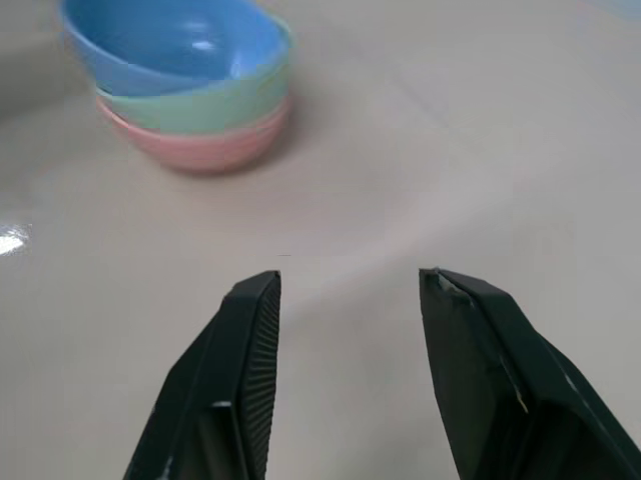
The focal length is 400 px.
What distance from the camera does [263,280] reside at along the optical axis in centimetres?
8.5

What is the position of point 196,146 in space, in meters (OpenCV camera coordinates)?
(-0.075, -0.060, 0.251)

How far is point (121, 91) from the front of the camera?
9.27 inches

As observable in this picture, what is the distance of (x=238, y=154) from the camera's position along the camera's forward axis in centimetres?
27.0

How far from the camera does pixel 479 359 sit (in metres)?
0.065

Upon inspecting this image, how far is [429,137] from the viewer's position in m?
0.338

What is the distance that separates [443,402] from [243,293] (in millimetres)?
48

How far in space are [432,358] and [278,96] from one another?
21.5 cm

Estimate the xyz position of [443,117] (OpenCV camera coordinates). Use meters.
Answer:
(0.115, -0.110, 0.354)

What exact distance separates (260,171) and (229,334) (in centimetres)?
24.4

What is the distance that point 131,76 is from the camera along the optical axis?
228mm

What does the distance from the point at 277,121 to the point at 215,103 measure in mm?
55

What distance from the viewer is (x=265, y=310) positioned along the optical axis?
78 millimetres

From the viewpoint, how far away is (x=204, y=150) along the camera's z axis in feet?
0.837

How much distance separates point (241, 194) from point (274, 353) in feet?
0.708

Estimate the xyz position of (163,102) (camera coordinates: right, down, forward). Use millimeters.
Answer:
(-87, -79, 225)

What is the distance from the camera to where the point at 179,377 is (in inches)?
2.43
